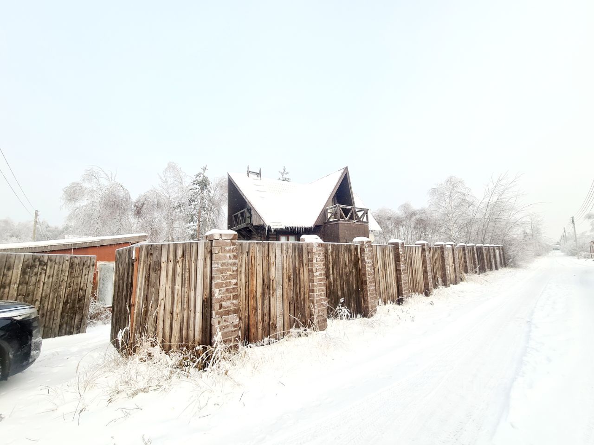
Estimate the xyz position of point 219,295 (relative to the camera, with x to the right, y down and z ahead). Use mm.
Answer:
(-1158, 1096, 3607)

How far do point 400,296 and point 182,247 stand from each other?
22.2 ft

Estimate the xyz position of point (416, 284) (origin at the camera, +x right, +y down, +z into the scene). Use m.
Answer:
(4.40, 2.28, 8.85)

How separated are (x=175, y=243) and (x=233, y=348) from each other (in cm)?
189

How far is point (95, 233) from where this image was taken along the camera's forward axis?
59.8ft

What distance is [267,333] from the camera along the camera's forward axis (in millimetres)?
4438

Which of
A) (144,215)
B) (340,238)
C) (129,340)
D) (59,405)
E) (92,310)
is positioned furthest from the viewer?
(144,215)

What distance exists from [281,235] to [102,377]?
1163cm

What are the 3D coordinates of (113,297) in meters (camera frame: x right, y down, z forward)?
(-3.94, 1.61, 5.17)

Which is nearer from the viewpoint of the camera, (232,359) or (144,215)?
(232,359)

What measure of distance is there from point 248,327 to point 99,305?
6.90 metres

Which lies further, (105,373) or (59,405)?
(105,373)

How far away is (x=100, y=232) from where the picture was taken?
18312 millimetres

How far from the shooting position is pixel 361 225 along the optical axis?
52.6 feet

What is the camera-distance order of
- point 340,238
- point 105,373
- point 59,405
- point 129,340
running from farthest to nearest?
1. point 340,238
2. point 129,340
3. point 105,373
4. point 59,405

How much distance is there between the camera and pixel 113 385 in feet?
9.95

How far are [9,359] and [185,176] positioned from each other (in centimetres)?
2291

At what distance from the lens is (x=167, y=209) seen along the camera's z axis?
70.7 ft

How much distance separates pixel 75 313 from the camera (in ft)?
21.0

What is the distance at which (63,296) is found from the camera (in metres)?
6.30

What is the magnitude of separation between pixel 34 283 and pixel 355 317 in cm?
805

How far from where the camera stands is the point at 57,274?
247 inches

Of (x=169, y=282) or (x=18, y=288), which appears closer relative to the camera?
(x=169, y=282)
